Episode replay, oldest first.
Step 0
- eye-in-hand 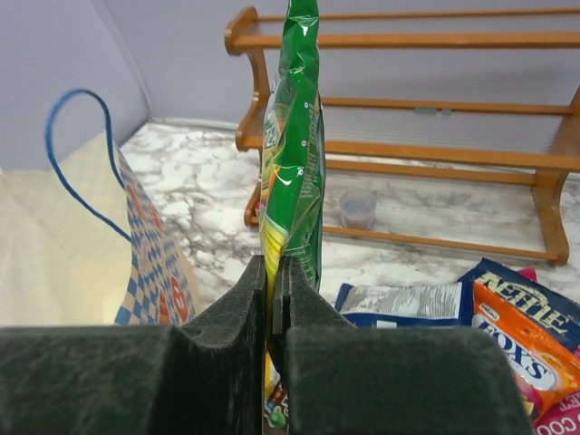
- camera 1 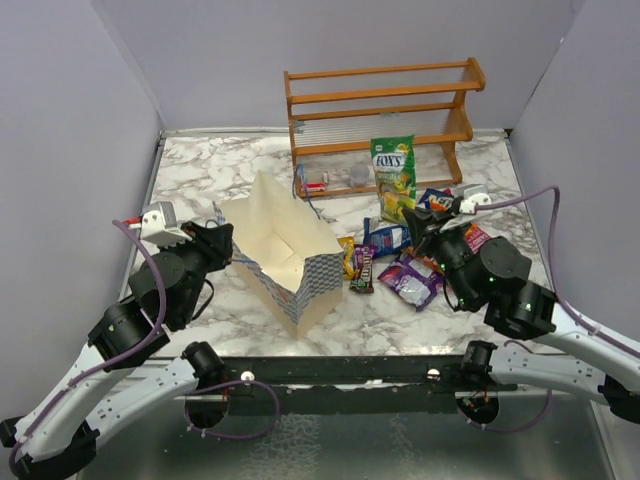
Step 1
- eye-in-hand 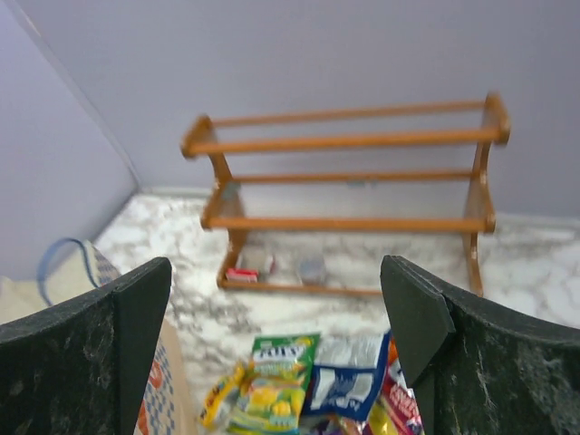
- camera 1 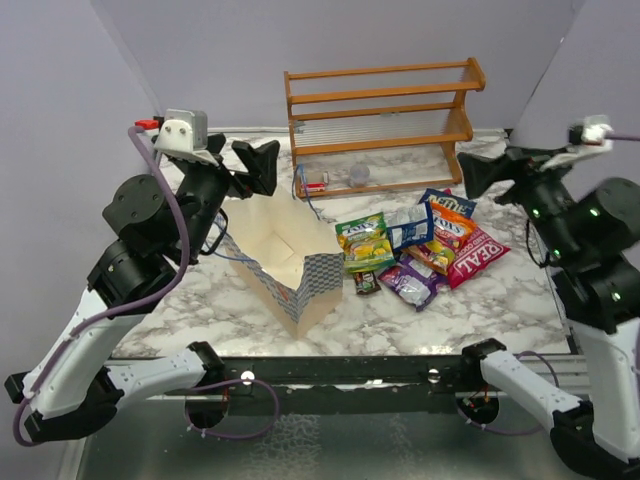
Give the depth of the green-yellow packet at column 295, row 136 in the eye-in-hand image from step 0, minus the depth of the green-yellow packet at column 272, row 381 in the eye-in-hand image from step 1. -16.5 in.
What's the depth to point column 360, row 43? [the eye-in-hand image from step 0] Roughly 17.0 in.
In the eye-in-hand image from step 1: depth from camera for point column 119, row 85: Roughly 32.6 in.
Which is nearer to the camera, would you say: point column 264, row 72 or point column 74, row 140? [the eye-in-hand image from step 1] Point column 264, row 72.
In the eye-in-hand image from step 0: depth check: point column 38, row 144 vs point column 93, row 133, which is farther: Point column 93, row 133.
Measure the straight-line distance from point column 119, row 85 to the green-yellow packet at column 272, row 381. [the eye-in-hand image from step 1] Roughly 28.8 in.
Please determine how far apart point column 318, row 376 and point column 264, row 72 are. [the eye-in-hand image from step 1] Roughly 21.6 in.
